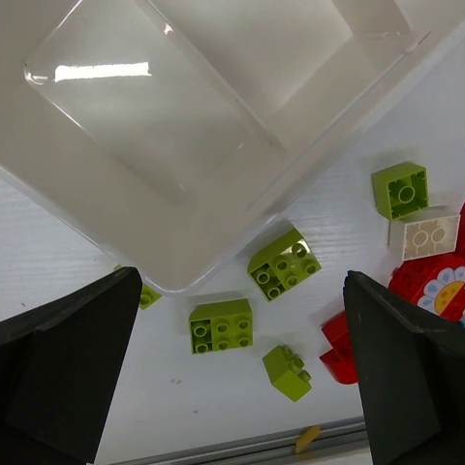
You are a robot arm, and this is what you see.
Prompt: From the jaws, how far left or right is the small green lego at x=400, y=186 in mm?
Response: 111 mm right.

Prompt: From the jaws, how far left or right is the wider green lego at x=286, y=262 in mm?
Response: 29 mm right.

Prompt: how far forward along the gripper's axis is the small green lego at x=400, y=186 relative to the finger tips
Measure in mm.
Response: 118 mm.

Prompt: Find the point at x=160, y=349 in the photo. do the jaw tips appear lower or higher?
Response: Higher.

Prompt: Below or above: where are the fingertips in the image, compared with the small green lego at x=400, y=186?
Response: Below.

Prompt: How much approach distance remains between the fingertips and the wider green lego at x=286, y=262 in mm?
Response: 75 mm.

